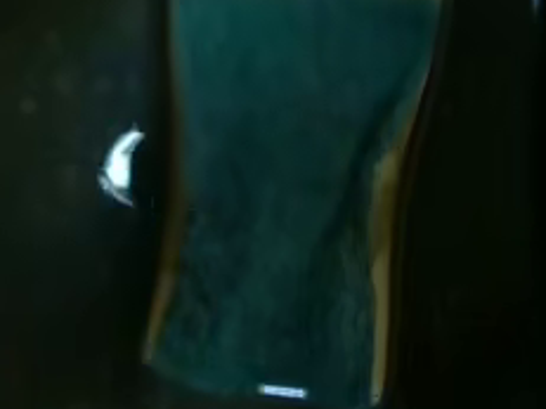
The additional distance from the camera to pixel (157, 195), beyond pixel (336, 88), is thirty-one millimetres.
